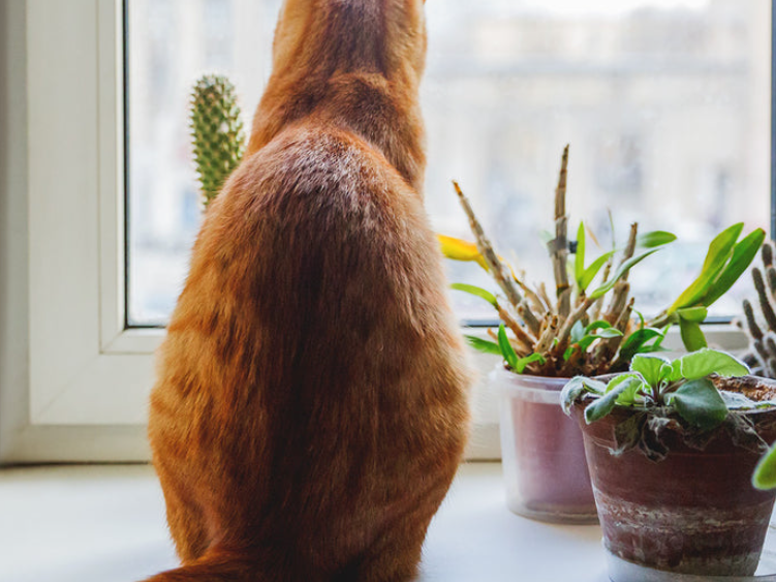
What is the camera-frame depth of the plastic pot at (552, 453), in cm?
79.7
